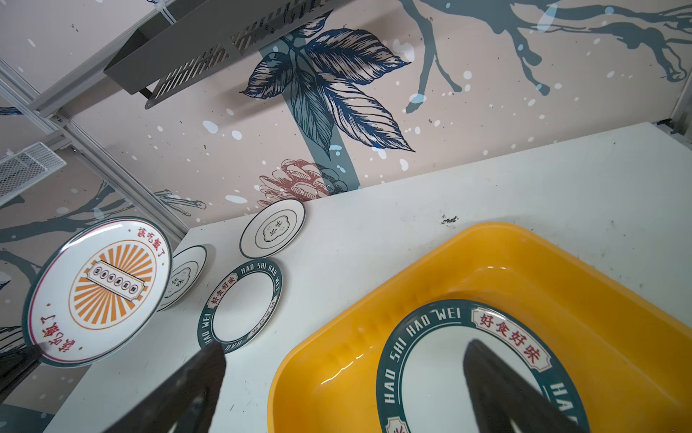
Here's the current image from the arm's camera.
need to line the fingers up with the rim-lettered plate @ (97, 291), which way, left or right?
Left.
After a 30 centimetres push forward along its pointing axis, is the end effector still shy of the rim-lettered plate @ (97, 291)?
No.
